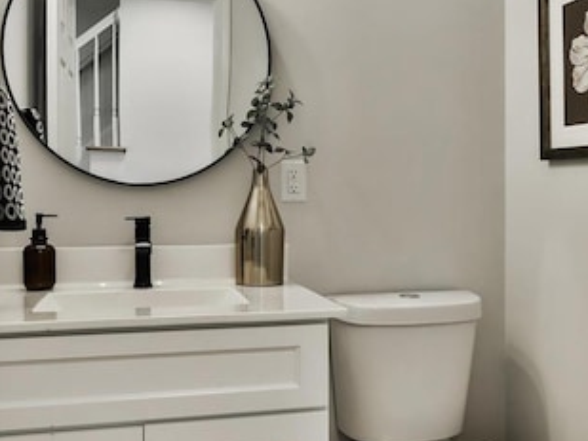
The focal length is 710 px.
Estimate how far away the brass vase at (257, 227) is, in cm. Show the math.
Edges: (260, 168), (260, 287)
Actual size ≈ 33.0 cm
Apparent size = 287 - 168 = 119 px
Depth = focal length × actual size / apparent size = 710 × 33.0 / 119 = 196.9 cm
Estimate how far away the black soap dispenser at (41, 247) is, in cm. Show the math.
Edges: (40, 212), (38, 291)
Actual size ≈ 20.6 cm
Apparent size = √((40 - 38)² + (291 - 212)²) = 79 px
Depth = focal length × actual size / apparent size = 710 × 20.6 / 79 = 185.1 cm
